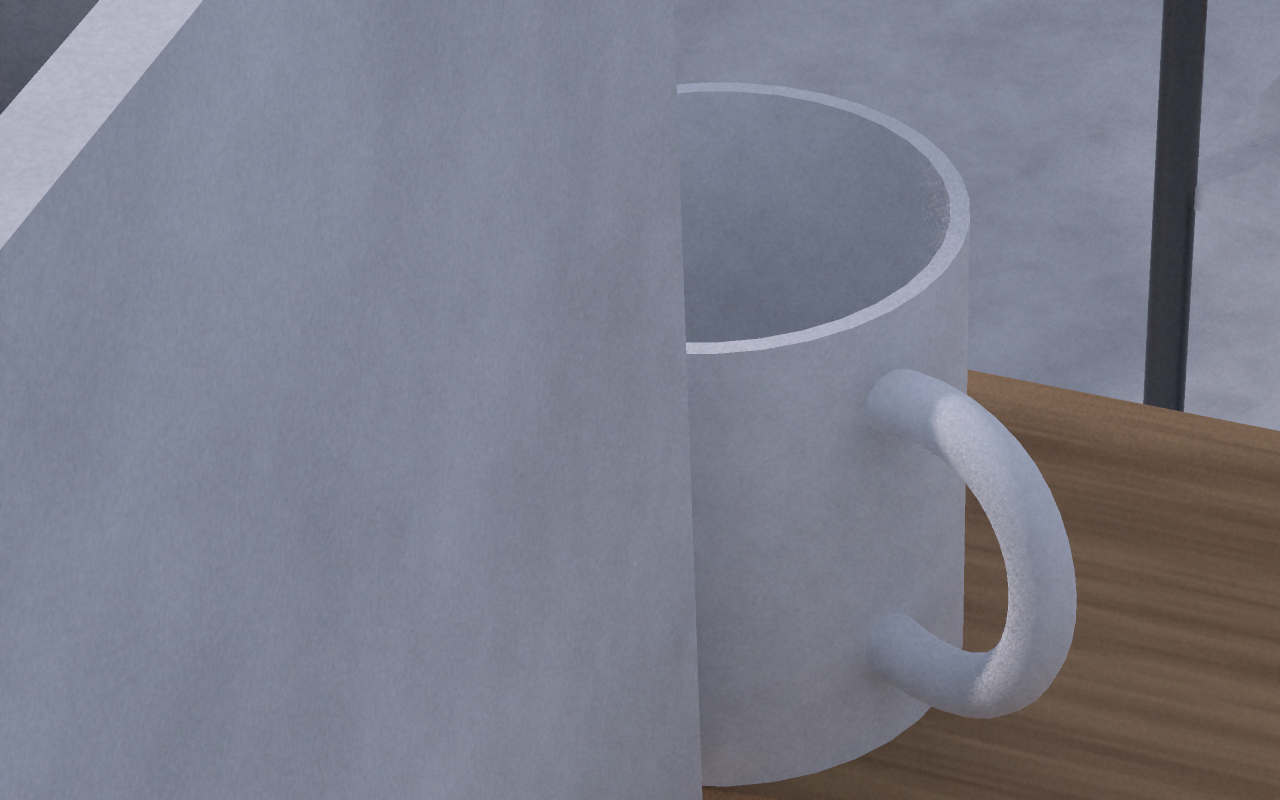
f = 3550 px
Depth estimate for pixel column 108, row 394, please.

29.7 cm.

camera to pixel column 1053, row 65 longer than camera to pixel column 870, row 414?

Yes.

I'd like the distance from the camera to pixel column 264, row 799.

34.7 cm.

how far away is pixel column 1053, row 65 from pixel column 870, row 414

199.0 cm.

depth of pixel column 808, row 322

59.5 cm.

Now find how far pixel column 108, row 394 is from pixel column 264, row 799.

6.4 cm.

Is pixel column 736, row 531 located more distant from the camera compared to pixel column 983, row 60?

No.

